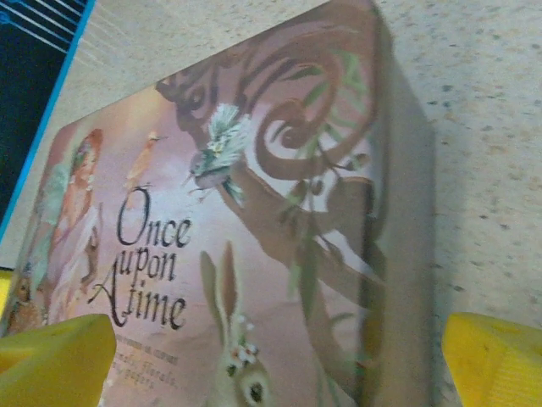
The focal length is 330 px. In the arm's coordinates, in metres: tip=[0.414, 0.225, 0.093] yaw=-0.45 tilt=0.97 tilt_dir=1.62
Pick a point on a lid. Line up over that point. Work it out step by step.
Lid: pixel (254, 212)
Going straight down, the gripper lands at: (277, 330)
Gap right in the image ~ -0.004 m
Gap up in the image ~ 0.034 m
Image right, in the arm's axes = (cos(yaw), sin(yaw)) = (cos(-0.45), sin(-0.45)) = (0.900, -0.435)
Image up, in the arm's axes = (-sin(yaw), cos(yaw)) = (0.435, 0.900)
Move = gap right * image right + gap up * image up = -0.004 * (0.900, -0.435) + 0.034 * (0.435, 0.900) = (0.011, 0.032) m
New position = tip + move = (0.414, 0.225) + (0.011, 0.032) = (0.425, 0.257) m
Distance to move = sqrt(0.011**2 + 0.032**2) = 0.034 m
Already lined up (within 0.02 m)? 0.034 >= 0.02, so no
